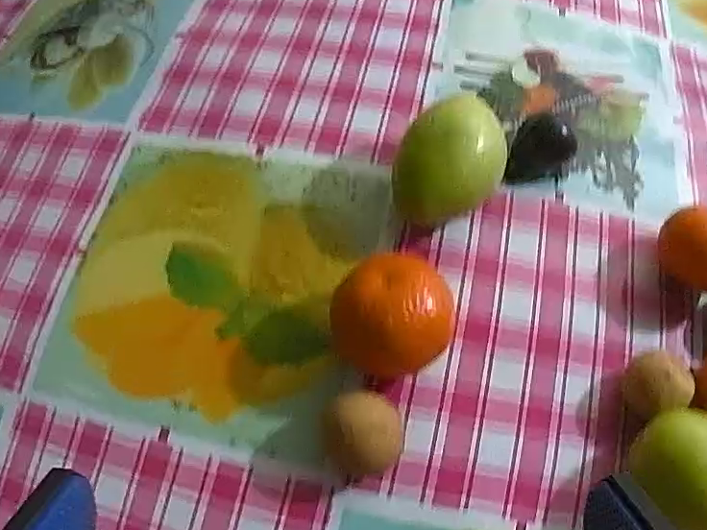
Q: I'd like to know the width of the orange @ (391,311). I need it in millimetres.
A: 39 millimetres
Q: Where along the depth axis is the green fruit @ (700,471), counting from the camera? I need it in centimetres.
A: 14.7 centimetres
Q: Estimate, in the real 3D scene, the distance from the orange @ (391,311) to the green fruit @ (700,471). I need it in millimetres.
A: 108 millimetres
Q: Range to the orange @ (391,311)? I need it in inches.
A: 6.9 inches
